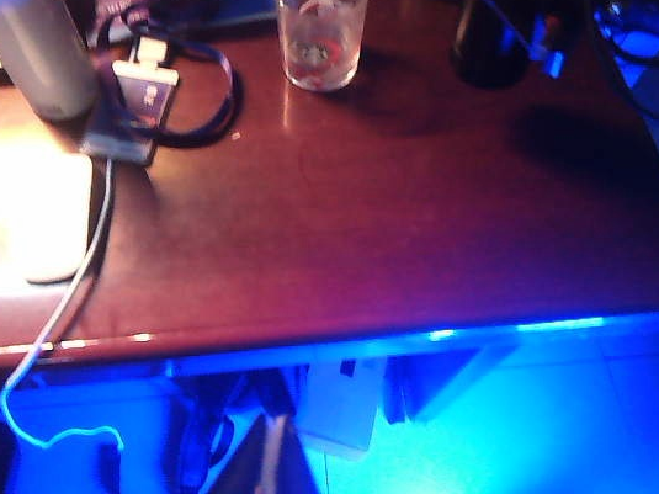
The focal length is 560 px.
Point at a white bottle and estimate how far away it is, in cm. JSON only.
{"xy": [16, 21], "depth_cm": 40.3}
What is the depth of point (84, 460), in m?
1.154
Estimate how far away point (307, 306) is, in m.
0.422
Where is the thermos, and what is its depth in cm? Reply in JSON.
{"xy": [488, 31], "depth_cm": 41.2}
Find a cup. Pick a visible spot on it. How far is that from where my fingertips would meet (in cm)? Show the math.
Where the fingertips would meet: pixel (273, 424), depth ≈ 9.5 cm
Cup: pixel (320, 21), depth ≈ 45.4 cm
Forward = object depth − fingertip depth = 45.4 − 9.5 = 35.9 cm
Right of the fingertips ≈ 0.3 cm
Down from the fingertips ≈ -18.3 cm
Distance = √(forward² + right² + down²) = √(35.9² + 0.3² + (-18.3)²) = 40.3 cm
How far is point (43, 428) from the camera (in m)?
1.177
